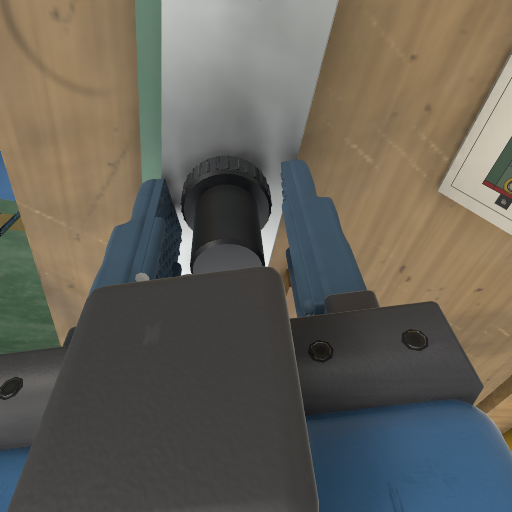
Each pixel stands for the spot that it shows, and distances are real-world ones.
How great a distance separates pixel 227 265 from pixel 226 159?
0.149 feet

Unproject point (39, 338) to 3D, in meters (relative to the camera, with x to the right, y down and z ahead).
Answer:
(-1.040, 0.396, 1.743)

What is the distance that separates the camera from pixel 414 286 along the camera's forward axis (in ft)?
1.23

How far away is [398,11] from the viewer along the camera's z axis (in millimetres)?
212

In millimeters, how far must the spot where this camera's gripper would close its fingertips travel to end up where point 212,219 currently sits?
36

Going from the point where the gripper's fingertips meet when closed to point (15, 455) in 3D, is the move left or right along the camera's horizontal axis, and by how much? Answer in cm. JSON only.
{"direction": "left", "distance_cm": 2.9}

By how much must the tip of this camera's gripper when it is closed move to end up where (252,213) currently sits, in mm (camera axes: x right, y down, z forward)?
(11, 10, -25)

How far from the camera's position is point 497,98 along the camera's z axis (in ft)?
0.79

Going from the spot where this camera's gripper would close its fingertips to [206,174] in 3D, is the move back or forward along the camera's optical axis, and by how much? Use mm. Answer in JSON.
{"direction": "back", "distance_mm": 21}

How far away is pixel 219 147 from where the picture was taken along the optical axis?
0.15 meters

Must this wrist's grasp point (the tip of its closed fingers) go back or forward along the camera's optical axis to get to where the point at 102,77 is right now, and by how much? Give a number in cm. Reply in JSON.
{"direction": "forward", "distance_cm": 6.8}

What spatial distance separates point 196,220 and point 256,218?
2.2cm

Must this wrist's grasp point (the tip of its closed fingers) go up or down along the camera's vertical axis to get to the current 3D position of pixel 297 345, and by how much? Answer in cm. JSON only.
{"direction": "down", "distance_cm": 4.2}

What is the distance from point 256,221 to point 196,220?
22mm

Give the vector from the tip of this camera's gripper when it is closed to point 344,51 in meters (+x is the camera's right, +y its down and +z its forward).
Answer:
(0.066, -0.101, 0.068)

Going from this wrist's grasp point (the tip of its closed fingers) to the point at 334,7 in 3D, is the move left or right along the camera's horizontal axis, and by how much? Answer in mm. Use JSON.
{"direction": "right", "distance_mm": 37}

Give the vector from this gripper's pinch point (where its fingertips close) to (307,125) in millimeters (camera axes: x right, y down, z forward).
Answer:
(48, -66, 98)

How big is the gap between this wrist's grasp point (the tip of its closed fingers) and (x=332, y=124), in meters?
0.14

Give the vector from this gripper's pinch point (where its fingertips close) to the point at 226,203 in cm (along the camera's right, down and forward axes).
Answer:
(0.2, 0.6, -2.8)

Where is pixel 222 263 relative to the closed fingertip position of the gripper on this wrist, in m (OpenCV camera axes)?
(0.001, 0.027, -0.038)
